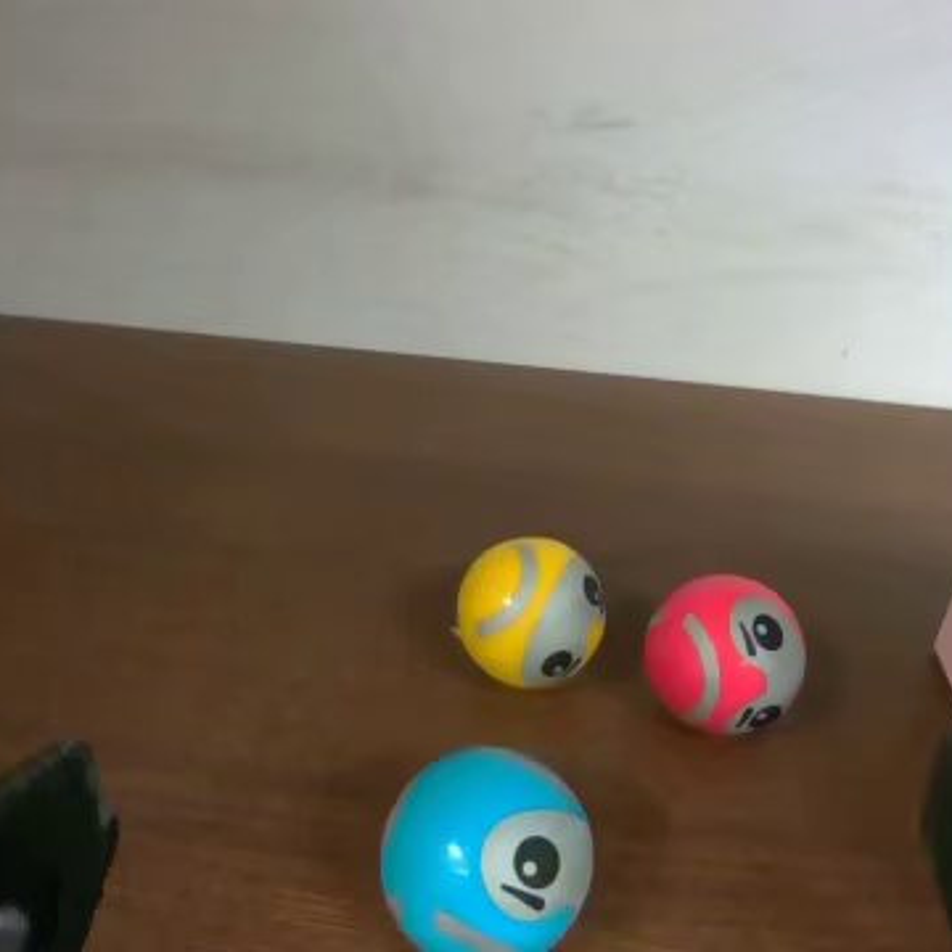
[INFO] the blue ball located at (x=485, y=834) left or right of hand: Left
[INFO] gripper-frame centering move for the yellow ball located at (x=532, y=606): 0.1 inches to the right; 4.4 inches down
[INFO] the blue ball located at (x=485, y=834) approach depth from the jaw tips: 3.4 inches
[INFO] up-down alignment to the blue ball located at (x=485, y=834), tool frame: 4.2 inches down
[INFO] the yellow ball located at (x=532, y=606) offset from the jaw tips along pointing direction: 7.7 inches
